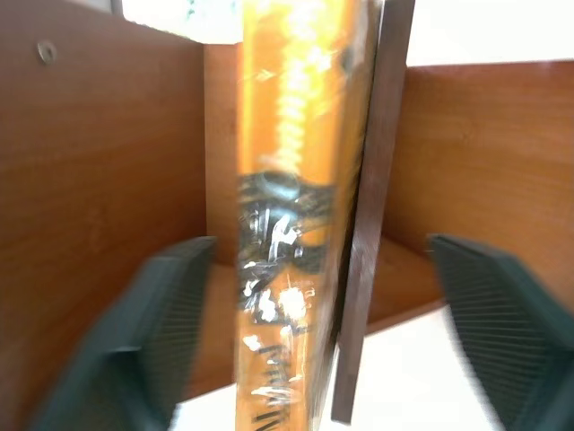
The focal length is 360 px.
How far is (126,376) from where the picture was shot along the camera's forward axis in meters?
0.06

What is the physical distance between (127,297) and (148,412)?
2.2cm

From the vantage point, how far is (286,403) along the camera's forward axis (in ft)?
0.31

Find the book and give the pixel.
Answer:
(296, 224)

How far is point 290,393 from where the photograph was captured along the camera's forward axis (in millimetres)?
94

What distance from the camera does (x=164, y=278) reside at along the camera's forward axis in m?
0.07

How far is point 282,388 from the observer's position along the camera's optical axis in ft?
0.30

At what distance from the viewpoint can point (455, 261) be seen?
91 mm

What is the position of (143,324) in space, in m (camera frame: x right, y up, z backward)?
(-0.025, -0.019, -0.062)

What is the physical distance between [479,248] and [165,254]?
75mm

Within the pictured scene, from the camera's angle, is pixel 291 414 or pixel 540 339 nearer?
pixel 540 339

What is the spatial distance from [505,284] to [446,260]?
2.6 centimetres

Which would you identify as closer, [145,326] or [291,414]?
[145,326]

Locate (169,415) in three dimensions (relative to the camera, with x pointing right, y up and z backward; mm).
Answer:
(-25, -43, -76)

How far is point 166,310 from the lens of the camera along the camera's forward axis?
0.223ft

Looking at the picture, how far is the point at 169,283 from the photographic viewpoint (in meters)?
0.07
